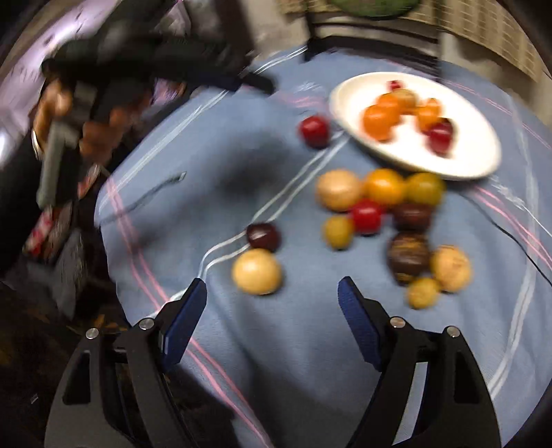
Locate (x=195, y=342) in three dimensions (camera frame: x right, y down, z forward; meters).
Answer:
(-0.070, 0.106, 0.161)

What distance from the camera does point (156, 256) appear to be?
22.1cm

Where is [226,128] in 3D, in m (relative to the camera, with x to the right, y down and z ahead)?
(-0.077, -0.160, 0.320)

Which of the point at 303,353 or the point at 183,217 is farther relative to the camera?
the point at 183,217

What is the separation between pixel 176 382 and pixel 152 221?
20.3 cm

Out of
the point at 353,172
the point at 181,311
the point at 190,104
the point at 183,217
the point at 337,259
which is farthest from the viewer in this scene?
the point at 190,104

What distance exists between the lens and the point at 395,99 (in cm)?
21.2

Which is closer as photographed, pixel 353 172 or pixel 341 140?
pixel 353 172

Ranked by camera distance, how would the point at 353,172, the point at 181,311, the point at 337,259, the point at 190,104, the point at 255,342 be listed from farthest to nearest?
the point at 190,104 > the point at 353,172 > the point at 337,259 > the point at 255,342 > the point at 181,311

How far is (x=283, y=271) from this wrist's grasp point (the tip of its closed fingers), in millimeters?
54

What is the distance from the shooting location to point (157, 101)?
1677 millimetres

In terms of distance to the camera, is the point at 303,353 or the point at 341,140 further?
the point at 341,140

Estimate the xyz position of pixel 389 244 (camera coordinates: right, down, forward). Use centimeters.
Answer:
(9.3, 1.5, 15.1)

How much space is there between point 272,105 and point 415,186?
0.27m

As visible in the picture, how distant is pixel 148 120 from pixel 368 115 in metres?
1.97

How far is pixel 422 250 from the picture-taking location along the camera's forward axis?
0.14 metres

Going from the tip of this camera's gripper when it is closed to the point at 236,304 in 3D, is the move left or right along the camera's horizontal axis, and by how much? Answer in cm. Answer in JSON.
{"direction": "left", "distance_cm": 3.4}

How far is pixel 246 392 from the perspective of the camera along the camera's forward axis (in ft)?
0.43

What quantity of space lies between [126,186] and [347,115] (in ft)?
1.30

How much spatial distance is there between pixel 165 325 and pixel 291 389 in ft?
0.39

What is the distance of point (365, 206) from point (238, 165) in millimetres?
169

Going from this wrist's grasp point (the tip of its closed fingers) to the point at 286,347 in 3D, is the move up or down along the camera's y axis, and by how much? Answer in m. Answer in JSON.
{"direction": "down", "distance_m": 0.060}

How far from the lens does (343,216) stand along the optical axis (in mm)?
193

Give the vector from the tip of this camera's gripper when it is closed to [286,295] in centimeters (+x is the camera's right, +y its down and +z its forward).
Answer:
(1.0, 2.2, 4.2)

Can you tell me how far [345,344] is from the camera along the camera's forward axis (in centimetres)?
13.8

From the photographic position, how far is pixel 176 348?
6.7cm

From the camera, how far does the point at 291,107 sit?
30.4 centimetres
